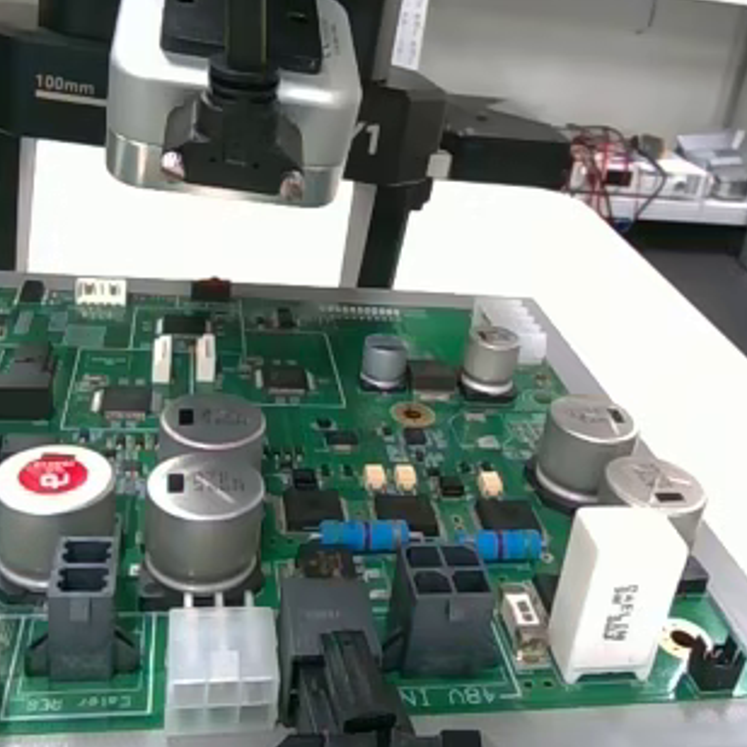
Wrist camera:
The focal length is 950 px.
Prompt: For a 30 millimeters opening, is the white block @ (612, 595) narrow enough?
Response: yep

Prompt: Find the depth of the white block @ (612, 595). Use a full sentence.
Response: The white block @ (612, 595) sits 13.6 centimeters from the camera.

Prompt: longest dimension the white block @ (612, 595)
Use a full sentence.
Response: The longest measurement of the white block @ (612, 595) is around 2.6 centimeters.

